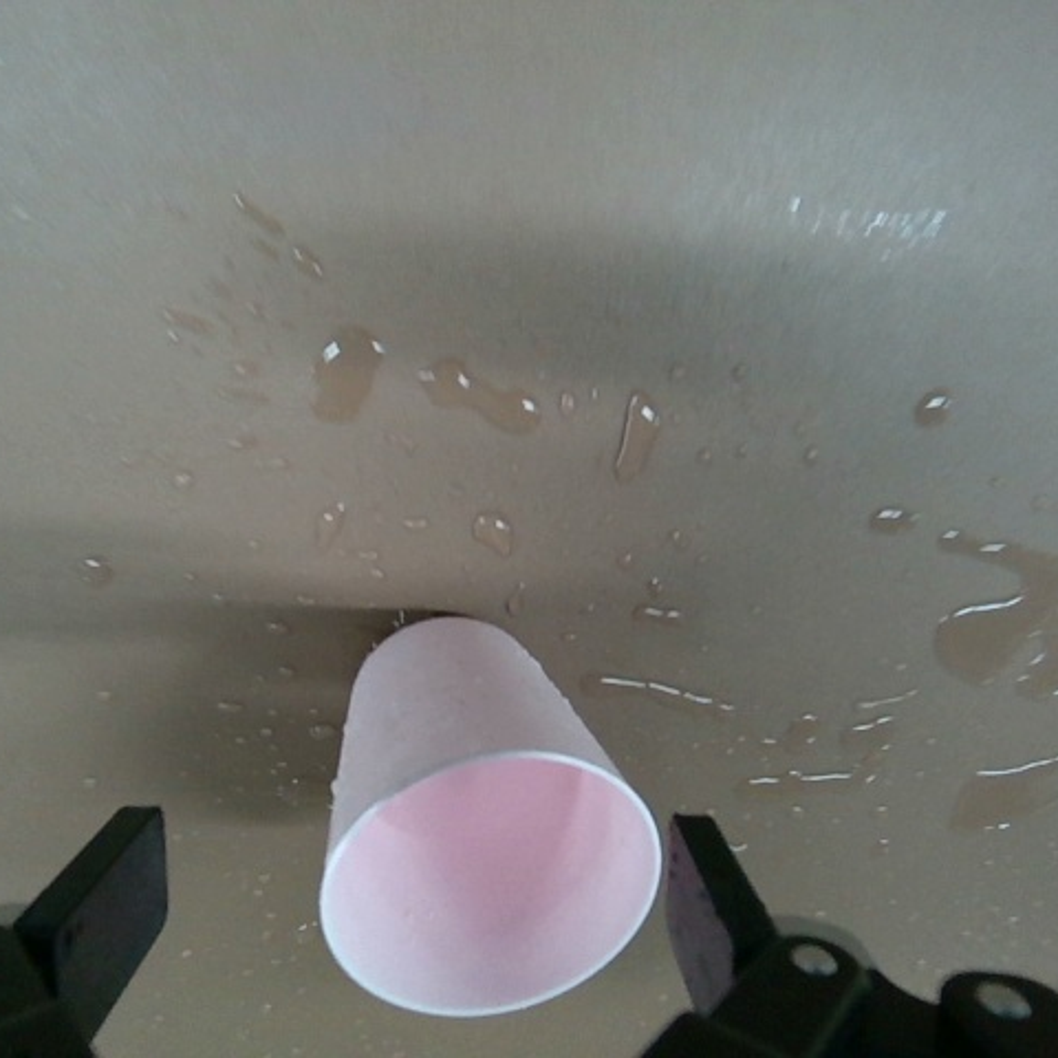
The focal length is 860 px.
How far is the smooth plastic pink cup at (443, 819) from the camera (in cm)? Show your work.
True size ≈ 9.2 cm
Edges: (350, 695), (570, 988)
Size in the image = sqrt((570 - 350)^2 + (988 - 695)^2) = 366 px
Distance from the camera = focal length * true size / size in the image = 860 * 9.2 / 366 = 21.6 cm
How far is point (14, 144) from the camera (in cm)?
19.2
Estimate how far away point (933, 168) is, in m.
0.23
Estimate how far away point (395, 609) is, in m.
0.25
